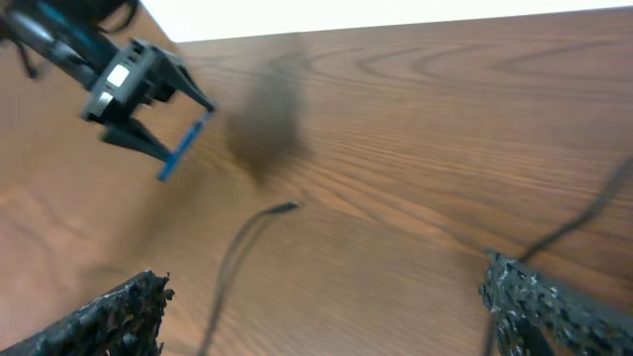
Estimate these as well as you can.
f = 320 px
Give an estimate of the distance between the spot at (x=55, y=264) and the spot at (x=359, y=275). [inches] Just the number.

19.8

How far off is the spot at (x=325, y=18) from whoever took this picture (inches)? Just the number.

23.5

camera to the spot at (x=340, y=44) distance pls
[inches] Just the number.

22.1

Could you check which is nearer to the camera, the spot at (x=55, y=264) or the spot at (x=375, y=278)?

spot at (x=375, y=278)

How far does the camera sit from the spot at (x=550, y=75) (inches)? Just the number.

13.6

